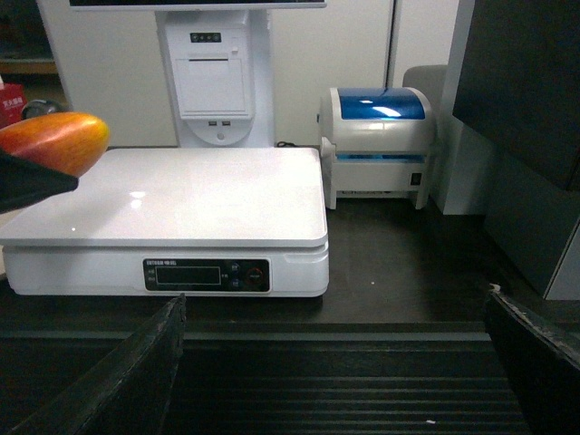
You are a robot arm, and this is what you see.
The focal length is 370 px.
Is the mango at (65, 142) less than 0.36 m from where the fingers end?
Yes
